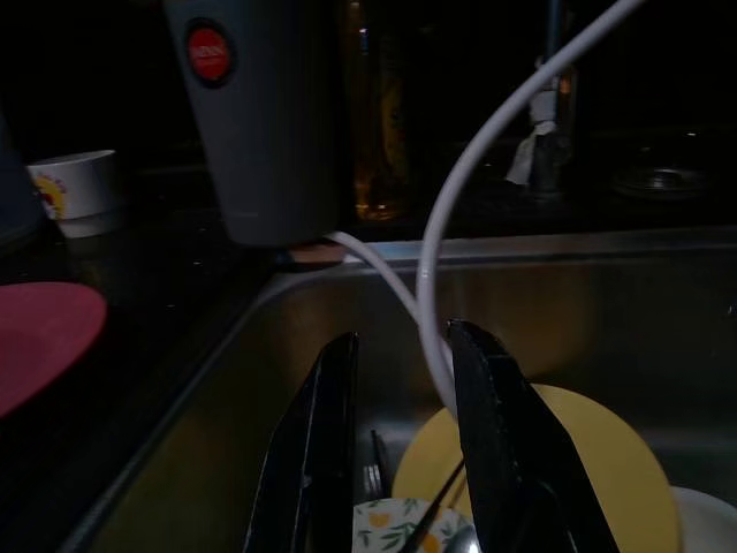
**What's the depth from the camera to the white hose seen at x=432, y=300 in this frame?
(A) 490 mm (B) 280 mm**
B

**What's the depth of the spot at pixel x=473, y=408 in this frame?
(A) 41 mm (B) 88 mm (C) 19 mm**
B

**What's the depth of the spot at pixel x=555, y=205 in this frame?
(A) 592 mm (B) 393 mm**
B

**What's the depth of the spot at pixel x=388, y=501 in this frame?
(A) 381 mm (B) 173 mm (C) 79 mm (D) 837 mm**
A

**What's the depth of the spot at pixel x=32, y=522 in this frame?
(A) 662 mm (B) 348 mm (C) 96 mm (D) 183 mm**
D

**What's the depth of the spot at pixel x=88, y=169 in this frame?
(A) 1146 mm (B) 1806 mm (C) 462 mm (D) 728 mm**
C

